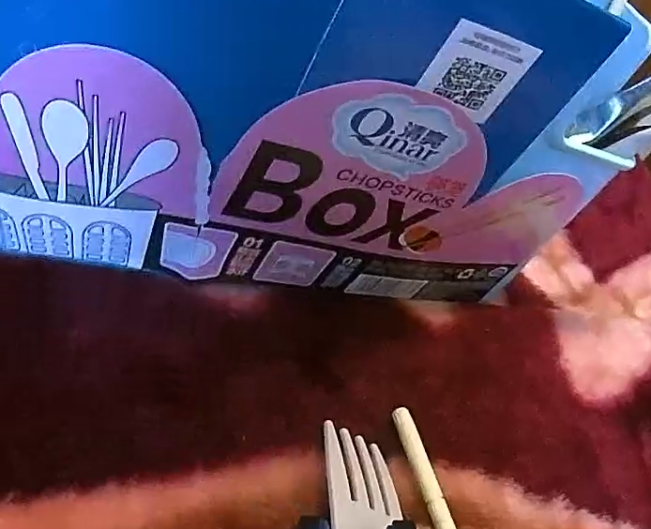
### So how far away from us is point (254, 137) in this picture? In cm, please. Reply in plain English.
Looks like 12.1 cm.

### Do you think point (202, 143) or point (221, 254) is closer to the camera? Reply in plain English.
Point (202, 143).

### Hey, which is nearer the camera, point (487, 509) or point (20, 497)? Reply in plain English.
It's point (20, 497).

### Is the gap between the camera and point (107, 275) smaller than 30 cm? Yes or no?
Yes

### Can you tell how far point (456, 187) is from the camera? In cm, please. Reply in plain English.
Roughly 14.2 cm.

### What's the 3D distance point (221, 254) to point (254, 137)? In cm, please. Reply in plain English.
The distance is about 4.2 cm.

